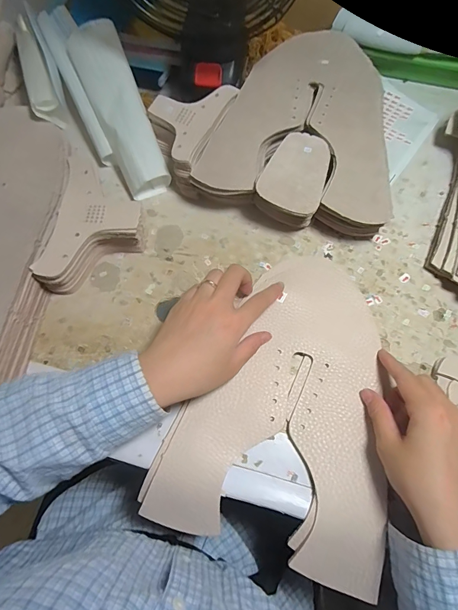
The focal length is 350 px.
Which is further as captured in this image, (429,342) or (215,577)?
(429,342)

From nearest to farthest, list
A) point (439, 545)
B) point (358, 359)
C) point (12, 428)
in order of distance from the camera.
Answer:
point (439, 545), point (12, 428), point (358, 359)

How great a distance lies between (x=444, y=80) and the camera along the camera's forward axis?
1.439 ft

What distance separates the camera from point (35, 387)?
0.27 metres

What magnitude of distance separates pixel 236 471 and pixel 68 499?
25.7 cm

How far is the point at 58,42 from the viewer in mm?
423

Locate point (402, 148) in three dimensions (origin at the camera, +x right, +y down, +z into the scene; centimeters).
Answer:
(21.4, -19.3, 43.5)

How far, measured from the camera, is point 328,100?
39.4 centimetres

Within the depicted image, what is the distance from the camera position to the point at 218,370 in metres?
0.29

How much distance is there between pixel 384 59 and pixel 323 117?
147 mm

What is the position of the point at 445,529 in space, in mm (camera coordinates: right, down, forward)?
(141, 146, 229)

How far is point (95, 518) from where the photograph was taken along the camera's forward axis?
394 millimetres

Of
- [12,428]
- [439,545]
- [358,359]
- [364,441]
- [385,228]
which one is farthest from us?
[385,228]

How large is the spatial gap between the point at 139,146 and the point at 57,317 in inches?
7.95

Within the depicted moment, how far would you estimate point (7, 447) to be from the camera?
0.839 feet

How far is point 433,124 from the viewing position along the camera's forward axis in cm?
44.2

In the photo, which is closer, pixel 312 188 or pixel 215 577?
pixel 215 577

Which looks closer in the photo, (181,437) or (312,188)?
(181,437)

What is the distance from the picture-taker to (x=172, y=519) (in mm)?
306

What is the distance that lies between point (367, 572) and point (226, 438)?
0.15 m

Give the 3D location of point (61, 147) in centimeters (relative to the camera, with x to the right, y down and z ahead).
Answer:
(-17.9, -16.9, 37.8)

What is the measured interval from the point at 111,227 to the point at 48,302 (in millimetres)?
105

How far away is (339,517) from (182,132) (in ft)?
1.30
